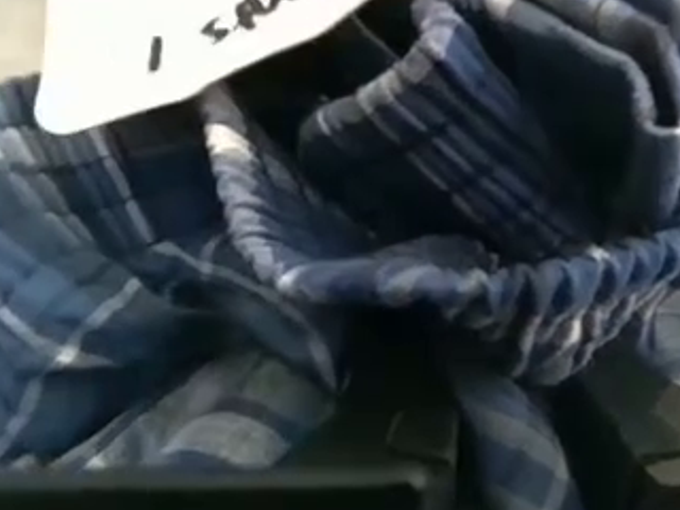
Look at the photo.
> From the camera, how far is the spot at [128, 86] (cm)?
The distance from the camera to the spot at [128, 86] is 11.0 cm.
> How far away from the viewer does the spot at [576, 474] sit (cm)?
The camera is separated from the spot at [576, 474] by 7.2 cm.
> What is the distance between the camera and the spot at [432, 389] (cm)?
The camera sees the spot at [432, 389] at a depth of 7.2 cm.
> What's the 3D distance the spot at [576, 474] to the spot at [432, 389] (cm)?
In the real scene, the spot at [576, 474] and the spot at [432, 389] are separated by 1.8 cm, point to point.
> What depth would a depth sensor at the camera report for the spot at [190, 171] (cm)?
From where the picture was taken, the spot at [190, 171] is about 11.2 cm away.
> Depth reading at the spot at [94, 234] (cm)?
The camera sees the spot at [94, 234] at a depth of 11.2 cm.
